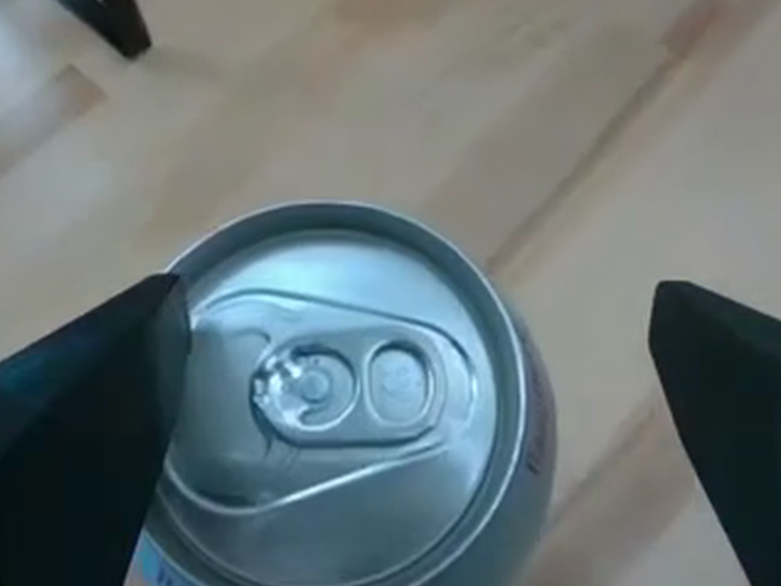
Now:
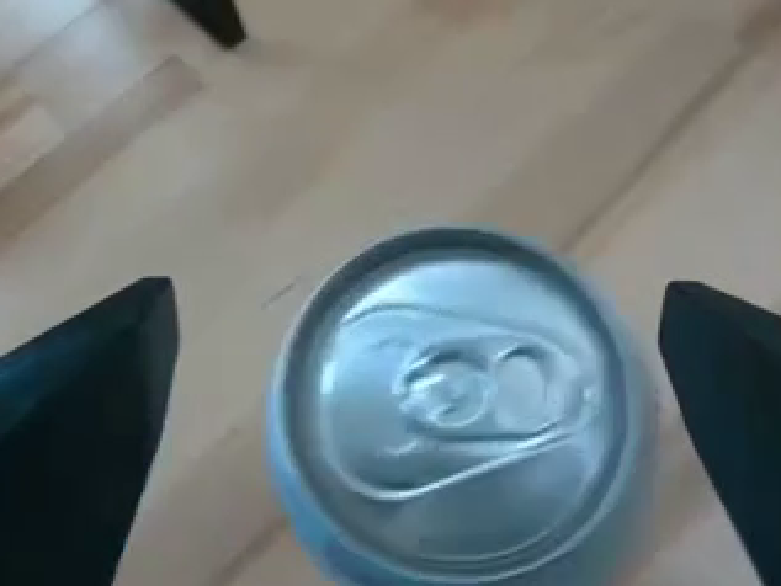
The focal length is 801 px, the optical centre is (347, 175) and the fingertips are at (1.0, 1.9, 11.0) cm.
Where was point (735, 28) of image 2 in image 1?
[660, 36]
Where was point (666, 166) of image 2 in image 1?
[599, 173]
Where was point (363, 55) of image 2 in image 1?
[278, 64]
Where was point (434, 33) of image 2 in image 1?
[352, 41]
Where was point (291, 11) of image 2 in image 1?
[202, 19]
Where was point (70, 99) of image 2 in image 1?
out of view
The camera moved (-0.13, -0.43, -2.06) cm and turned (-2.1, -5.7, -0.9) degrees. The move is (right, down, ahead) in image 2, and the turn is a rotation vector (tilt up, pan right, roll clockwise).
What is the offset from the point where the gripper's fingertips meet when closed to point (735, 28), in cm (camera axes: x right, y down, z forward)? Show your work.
Match in image 1: (660, 36)
Lens distortion: small
Without the rotation = (660, 36) rotated by (2.1, 5.7, 0.9) degrees = (761, 4)
Disparity in x = 761 - 735 = 26 px
Pixels from centre = 761 - 347 = 414 px
Depth = (focal length · move right - pixels from centre · move ahead) / disparity = (801 · (-0.13) - 414 · (-2.06)) / 26 = (-104.13 - (-852.84)) / 26 = 748.71 / 26 = 28.8 cm
Right of the camera ≈ 14.1 cm
Down from the camera ≈ -5.3 cm
Offset = (right, down, depth) - fingertips = (14.1, -5.3, 28.8) - (1.0, 1.9, 11.0) = (13.1, -7.2, 17.8) cm
If I closed now, would that point be between the fingertips? no
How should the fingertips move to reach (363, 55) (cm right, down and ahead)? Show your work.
Match in image 1: (278, 64)
Lens distortion: small
Without the rotation = (278, 64) rotated by (2.1, 5.7, 0.9) degrees = (360, 34)
Disparity in y = 34 - 55 = -21 px
Pixels from centre = 34 - 175 = -141 px
Depth = (focal length · move down - pixels from centre · move ahead) / disparity = (801 · (-0.43) - (-141) · (-2.06)) / (-21) = (-344.43 - 290.46) / (-21) = -634.89 / (-21) = 30.2 cm
Right of the camera = (x - centre x) · depth / focal length = (363 - 347) · 30.2 / 801 = 0.6 cm
Down from the camera = (y - centre y) · depth / focal length = (55 - 175) · 30.2 / 801 = -4.5 cm
Offset = (right, down, depth) - fingertips = (0.6, -4.5, 30.2) - (1.0, 1.9, 11.0) = (-0.4, -6.4, 19.2) cm
If I closed now, would that point be between the fingertips? no
